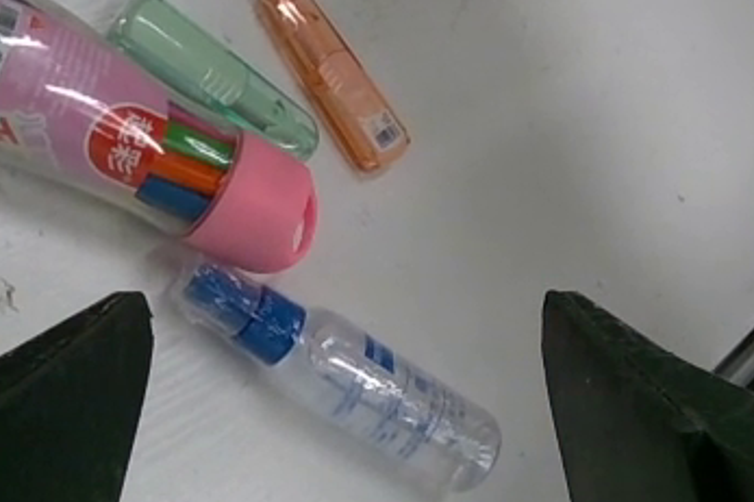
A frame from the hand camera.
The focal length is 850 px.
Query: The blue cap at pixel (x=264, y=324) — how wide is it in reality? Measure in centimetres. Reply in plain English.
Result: Width-wise, the blue cap at pixel (x=264, y=324) comes in at 2.0 centimetres.
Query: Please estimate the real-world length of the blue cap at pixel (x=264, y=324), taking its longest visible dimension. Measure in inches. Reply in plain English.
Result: The estimated length of the blue cap at pixel (x=264, y=324) is 1.6 inches.
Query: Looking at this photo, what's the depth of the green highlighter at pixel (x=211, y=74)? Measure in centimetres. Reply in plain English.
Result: The green highlighter at pixel (x=211, y=74) sits 30.5 centimetres from the camera.
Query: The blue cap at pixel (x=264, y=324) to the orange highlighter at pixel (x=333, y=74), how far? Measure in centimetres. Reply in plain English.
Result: Taking depth into account, the blue cap at pixel (x=264, y=324) and the orange highlighter at pixel (x=333, y=74) are 10.9 centimetres apart.
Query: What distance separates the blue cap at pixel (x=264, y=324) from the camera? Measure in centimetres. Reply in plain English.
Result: The depth of the blue cap at pixel (x=264, y=324) is 28.0 centimetres.
